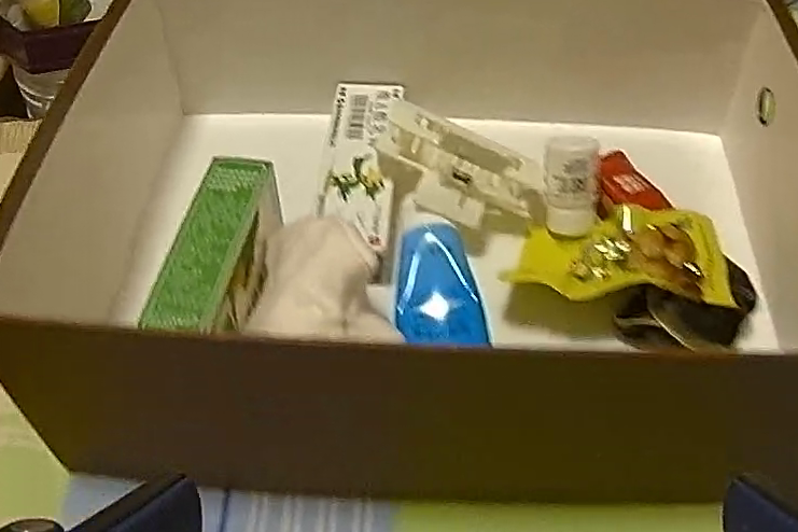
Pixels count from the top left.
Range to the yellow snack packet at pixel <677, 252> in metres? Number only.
0.375
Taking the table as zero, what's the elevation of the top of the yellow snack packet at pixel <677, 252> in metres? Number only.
0.035
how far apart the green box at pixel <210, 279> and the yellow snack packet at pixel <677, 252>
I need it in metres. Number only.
0.214
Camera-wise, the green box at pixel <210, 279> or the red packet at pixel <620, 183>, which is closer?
green box
